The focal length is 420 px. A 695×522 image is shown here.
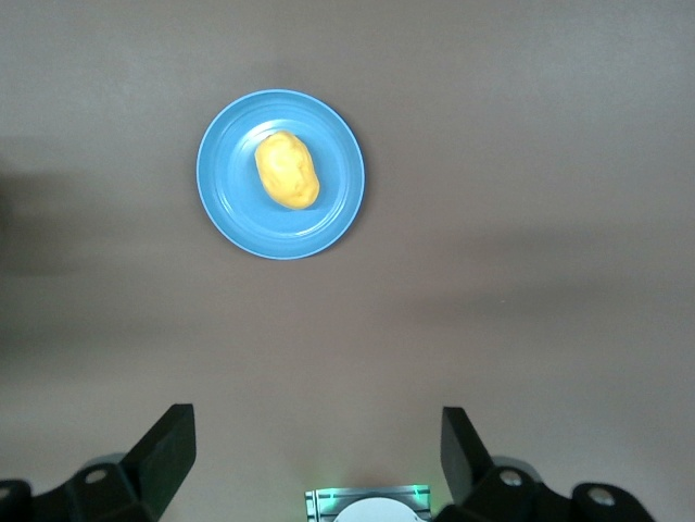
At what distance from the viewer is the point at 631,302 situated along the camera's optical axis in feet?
1.861

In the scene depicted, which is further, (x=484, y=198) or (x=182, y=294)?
(x=182, y=294)

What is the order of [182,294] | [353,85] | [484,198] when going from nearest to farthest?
[353,85], [484,198], [182,294]

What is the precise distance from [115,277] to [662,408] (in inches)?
31.46

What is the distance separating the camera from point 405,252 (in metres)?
0.547

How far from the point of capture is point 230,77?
48.9 cm

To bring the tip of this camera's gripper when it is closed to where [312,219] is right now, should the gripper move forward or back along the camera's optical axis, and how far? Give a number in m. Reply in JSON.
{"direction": "forward", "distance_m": 0.361}

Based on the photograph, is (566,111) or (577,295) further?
(577,295)

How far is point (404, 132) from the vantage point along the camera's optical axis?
1.660ft

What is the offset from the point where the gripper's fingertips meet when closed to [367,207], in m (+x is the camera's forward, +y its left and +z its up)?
(0.367, -0.033, 0.130)

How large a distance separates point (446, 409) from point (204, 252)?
0.465m

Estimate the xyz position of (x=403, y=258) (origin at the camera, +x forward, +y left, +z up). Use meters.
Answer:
(0.549, -0.069, 0.006)

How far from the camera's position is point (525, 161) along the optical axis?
1.692 feet

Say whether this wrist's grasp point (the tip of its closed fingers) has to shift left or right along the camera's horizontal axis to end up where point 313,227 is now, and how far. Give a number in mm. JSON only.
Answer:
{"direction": "left", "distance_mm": 35}

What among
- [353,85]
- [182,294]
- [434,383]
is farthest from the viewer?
[434,383]

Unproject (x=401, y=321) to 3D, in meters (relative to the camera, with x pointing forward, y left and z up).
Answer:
(0.573, -0.069, -0.080)

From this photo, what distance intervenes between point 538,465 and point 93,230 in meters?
0.722

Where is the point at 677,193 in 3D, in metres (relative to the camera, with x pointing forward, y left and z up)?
(0.527, -0.414, 0.088)

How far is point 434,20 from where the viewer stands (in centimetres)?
47.3

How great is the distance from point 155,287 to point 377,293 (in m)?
0.296

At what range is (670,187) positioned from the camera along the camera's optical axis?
1.721 feet

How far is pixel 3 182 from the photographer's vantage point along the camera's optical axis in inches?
20.56

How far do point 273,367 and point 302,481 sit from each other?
202mm

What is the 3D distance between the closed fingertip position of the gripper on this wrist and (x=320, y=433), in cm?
49.9

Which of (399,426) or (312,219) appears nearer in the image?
(312,219)

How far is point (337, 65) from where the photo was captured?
0.486 meters

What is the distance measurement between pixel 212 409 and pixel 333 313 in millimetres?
234
